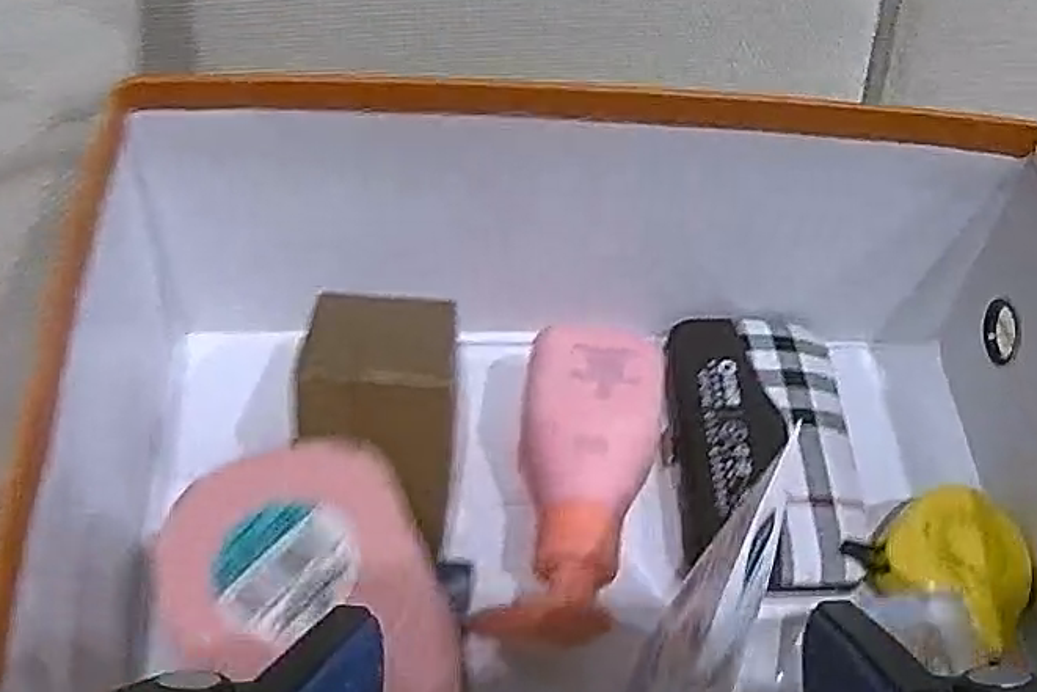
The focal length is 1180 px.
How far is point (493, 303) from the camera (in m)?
0.387
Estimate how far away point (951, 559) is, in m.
0.336
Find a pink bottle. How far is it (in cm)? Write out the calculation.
Pixel: (590, 382)
Edge pixels: (540, 644), (609, 330)
Apparent span = sqrt((609 - 540)^2 + (644 - 330)^2) = 321 px
True span ≈ 9.6 cm
Distance = focal length * true span / apparent span = 1180 * 9.6 / 321 = 35.3 cm
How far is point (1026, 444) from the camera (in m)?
0.361
